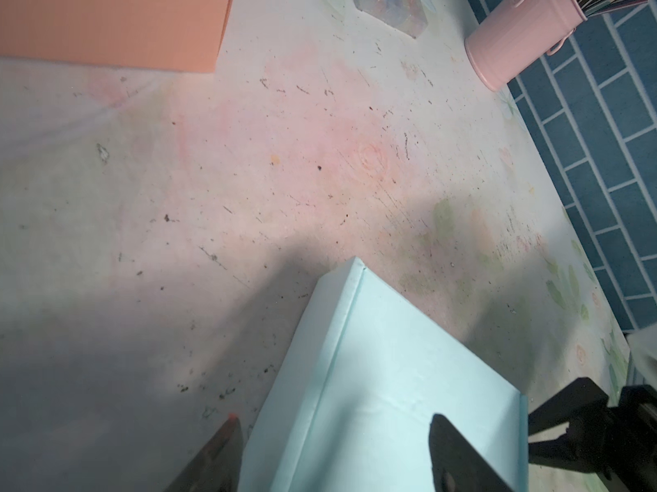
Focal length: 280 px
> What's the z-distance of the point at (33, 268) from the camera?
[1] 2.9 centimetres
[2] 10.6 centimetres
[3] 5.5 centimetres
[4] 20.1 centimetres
2
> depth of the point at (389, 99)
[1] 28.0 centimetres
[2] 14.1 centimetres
1
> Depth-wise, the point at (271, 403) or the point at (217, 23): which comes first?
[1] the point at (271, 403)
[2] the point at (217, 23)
1
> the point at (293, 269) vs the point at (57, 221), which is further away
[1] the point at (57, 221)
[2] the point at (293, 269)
2
